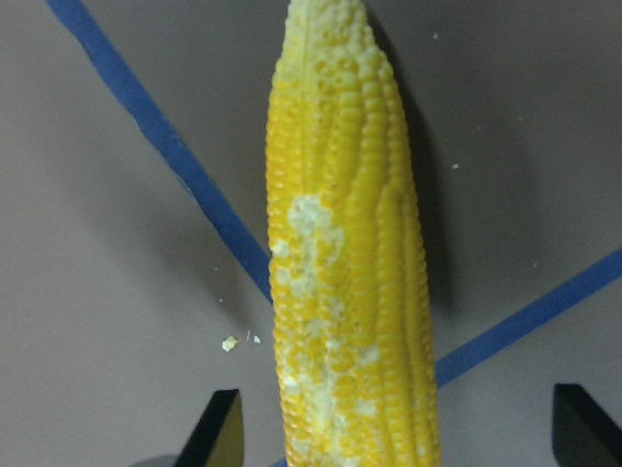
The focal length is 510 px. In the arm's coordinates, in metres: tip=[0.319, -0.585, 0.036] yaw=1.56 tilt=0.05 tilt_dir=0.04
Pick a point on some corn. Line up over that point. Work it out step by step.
Corn: at (352, 334)
Spot straight below the gripper: (393, 397)
Error right in the image: about -0.012 m
Error up in the image: about 0.027 m
Image right, in the arm's axes = (cos(yaw), sin(yaw)) = (cos(1.56), sin(1.56)) = (0.011, 1.000)
Image up, in the arm's axes = (-sin(yaw), cos(yaw)) = (-1.000, 0.011)
Move = error right * image right + error up * image up = -0.012 * (0.011, 1.000) + 0.027 * (-1.000, 0.011) = (-0.027, -0.012) m
Target = tip + move = (0.319, -0.585) + (-0.027, -0.012) = (0.292, -0.597) m
Length of the move = sqrt((-0.027)^2 + (-0.012)^2) = 0.030 m
Lined up already (within 0.02 m)? 0.030 >= 0.02, so no
